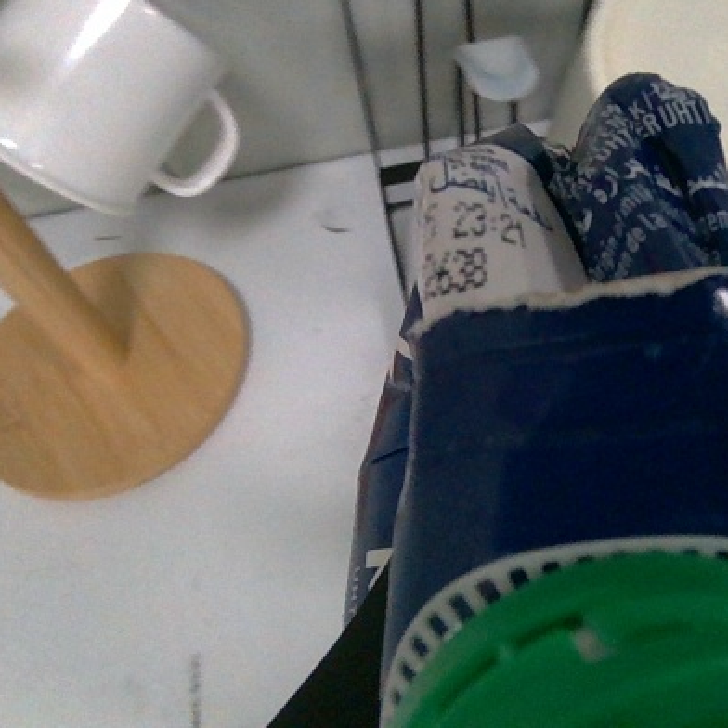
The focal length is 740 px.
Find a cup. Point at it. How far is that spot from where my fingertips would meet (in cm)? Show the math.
Where the fingertips would meet: pixel (522, 450), depth ≈ 10.2 cm
Cup: pixel (78, 86), depth ≈ 22.9 cm
Ahead = object depth - fingertip depth = 22.9 - 10.2 = 12.7 cm
Right of the fingertips ≈ -12.6 cm
Down from the fingertips ≈ -8.6 cm
Total distance = √(ahead² + right² + down²) = √(12.7² + (-12.6)² + (-8.6)²) = 19.8 cm
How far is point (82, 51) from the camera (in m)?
0.227
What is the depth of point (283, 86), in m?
0.353
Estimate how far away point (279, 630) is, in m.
0.274
